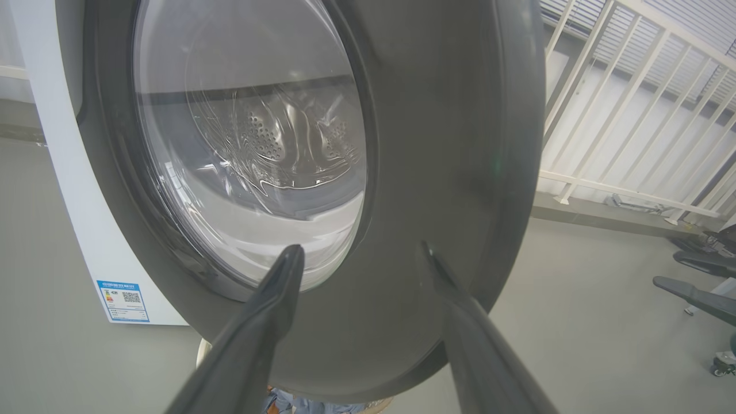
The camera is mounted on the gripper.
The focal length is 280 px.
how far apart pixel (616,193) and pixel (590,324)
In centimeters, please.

103.3 cm

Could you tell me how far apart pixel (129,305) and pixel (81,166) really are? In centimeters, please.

26.8 cm

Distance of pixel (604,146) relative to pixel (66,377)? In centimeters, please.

194.5 cm

